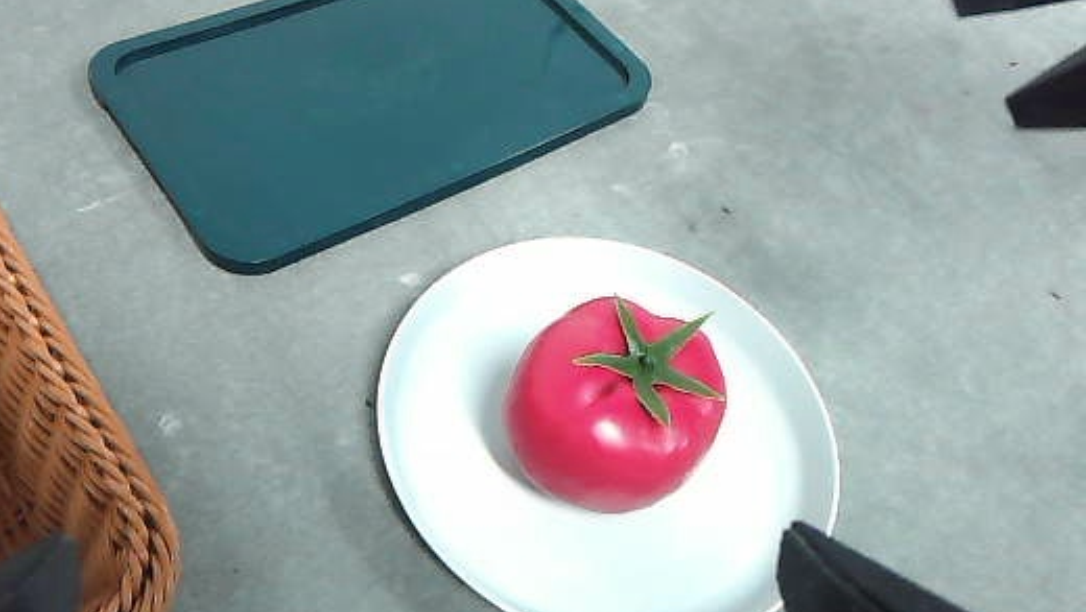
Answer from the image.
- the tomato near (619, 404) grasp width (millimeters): 74
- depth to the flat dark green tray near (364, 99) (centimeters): 49
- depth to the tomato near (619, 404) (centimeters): 33
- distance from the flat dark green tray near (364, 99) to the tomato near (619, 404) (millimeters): 238
